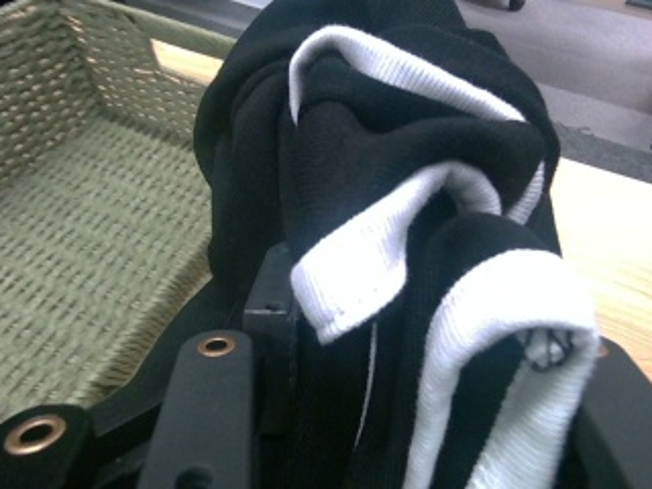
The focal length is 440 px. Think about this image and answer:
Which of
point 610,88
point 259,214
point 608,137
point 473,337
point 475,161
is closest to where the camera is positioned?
point 473,337

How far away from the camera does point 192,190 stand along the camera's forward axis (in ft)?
1.240

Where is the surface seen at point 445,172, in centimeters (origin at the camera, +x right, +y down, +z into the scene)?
(2.1, -1.2, 7.6)

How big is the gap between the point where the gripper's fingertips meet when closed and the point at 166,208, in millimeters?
293

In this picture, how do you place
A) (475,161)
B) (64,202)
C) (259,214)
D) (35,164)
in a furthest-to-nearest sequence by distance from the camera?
1. (35,164)
2. (64,202)
3. (259,214)
4. (475,161)

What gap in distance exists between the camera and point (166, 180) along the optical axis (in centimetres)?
38.4

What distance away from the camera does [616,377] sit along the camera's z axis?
6.3cm

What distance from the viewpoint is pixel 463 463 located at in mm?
65

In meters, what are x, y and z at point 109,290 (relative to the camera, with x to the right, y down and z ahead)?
(-0.156, 0.033, 0.321)

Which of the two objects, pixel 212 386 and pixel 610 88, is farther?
pixel 610 88

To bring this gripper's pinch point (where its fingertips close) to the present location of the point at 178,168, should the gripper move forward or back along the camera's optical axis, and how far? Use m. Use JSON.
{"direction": "forward", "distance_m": 0.281}

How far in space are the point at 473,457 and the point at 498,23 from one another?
200.8 cm

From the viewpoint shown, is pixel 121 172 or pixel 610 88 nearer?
pixel 121 172

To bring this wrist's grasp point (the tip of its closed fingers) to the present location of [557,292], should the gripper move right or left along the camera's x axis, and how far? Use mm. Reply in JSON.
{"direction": "right", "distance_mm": 18}

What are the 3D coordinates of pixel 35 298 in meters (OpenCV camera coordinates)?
(-0.206, 0.038, 0.316)

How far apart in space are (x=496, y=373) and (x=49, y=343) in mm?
318

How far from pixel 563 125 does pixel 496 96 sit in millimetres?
1515

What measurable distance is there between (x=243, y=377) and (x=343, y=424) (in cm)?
2.5

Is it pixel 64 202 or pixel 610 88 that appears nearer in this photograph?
pixel 64 202

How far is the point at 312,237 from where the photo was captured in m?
0.077

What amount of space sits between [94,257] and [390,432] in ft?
1.059

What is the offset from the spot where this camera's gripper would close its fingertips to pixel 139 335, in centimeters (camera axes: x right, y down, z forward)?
(-13.7, 5.3, 18.9)

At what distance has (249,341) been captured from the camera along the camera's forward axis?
0.073m

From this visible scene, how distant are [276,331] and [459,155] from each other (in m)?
0.044

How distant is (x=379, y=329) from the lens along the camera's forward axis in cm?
7.5

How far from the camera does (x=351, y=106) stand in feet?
0.271

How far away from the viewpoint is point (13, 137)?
0.365 metres
